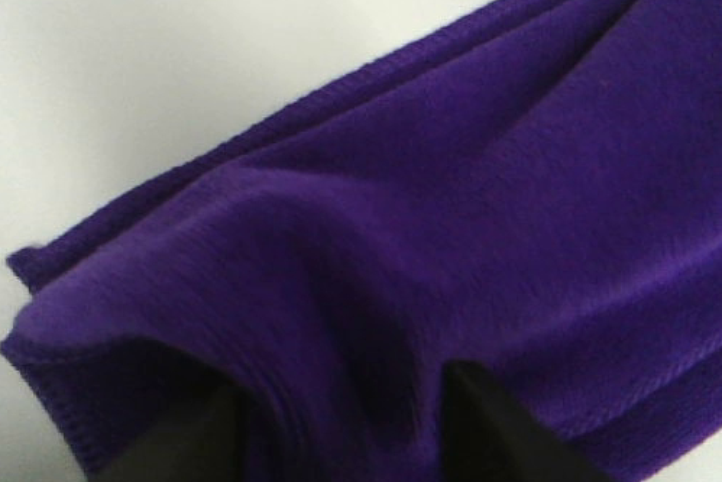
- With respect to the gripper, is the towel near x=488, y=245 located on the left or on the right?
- Pretty sure it's right.
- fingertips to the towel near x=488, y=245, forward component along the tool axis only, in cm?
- Close to 3.0 centimetres.
